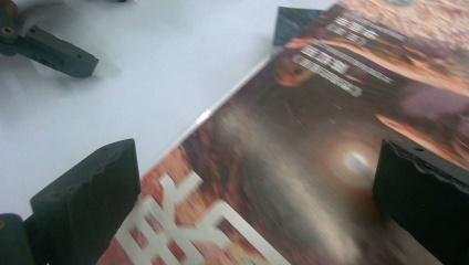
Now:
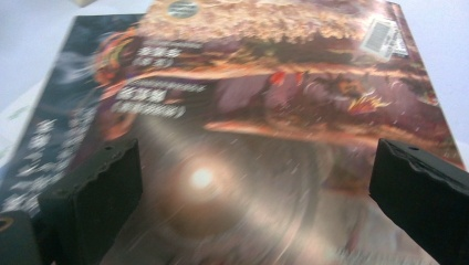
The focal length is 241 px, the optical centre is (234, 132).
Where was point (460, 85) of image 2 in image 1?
out of view
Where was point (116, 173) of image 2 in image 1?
on the gripper
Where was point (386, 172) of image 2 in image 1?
on the gripper
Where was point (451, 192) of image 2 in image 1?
on the gripper
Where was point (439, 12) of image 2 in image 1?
out of view
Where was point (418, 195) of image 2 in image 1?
on the gripper
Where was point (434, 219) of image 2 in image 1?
on the gripper
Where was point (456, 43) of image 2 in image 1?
out of view
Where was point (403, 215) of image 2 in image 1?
on the gripper
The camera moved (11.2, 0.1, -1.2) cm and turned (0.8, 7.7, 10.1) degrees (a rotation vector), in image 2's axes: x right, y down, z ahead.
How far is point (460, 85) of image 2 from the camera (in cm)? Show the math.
In image 1: out of view, so can't triangulate
Depth ≈ 16.9 cm
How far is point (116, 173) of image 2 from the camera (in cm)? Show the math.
In image 1: it moves with the camera, so can't triangulate
Depth ≈ 7.1 cm
